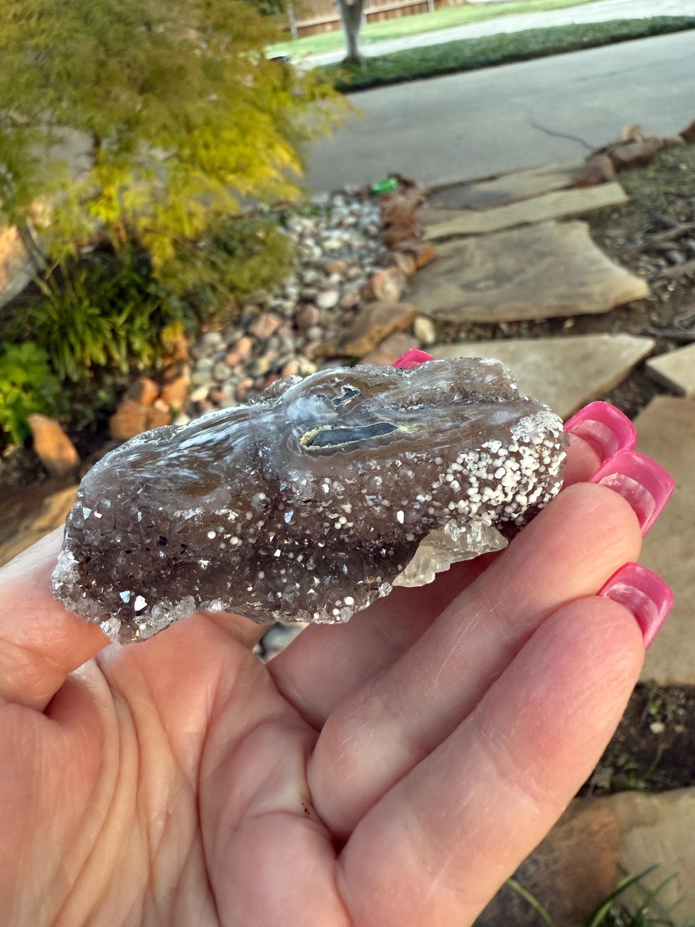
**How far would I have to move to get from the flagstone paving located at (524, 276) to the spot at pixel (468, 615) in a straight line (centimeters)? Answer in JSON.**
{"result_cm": 145.4}

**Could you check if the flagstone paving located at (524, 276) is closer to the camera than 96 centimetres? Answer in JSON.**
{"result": false}

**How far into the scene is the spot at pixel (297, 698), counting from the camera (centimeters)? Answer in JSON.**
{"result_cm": 125.1}

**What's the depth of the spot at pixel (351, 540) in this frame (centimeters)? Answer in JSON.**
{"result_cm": 112.1}

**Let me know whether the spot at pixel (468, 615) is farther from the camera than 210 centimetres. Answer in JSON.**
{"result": false}

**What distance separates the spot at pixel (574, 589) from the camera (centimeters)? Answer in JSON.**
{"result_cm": 105.2}

